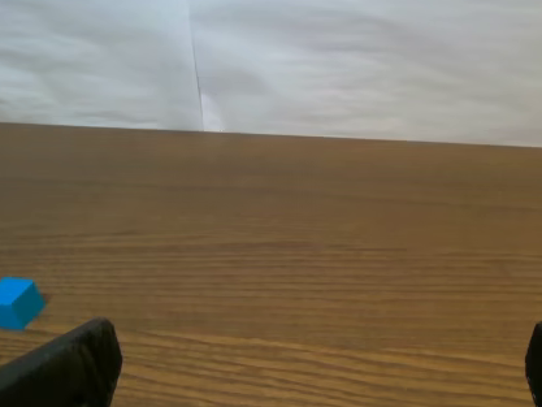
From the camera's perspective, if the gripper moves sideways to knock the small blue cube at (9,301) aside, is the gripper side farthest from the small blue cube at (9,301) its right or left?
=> right
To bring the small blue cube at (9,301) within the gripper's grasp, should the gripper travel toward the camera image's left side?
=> yes
